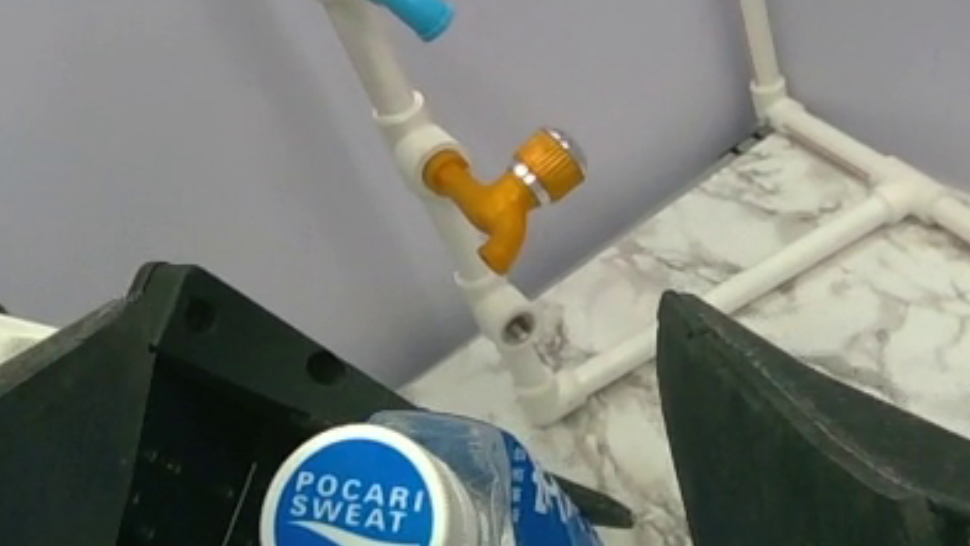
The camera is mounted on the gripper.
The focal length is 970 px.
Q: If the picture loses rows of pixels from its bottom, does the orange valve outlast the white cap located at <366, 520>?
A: yes
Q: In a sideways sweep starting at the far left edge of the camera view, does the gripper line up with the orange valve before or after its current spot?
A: after
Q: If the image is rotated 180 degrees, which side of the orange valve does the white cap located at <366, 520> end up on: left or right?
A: right
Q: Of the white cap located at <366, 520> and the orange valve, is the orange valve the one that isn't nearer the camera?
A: yes
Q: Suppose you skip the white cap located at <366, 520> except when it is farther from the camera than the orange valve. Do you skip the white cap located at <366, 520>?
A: yes
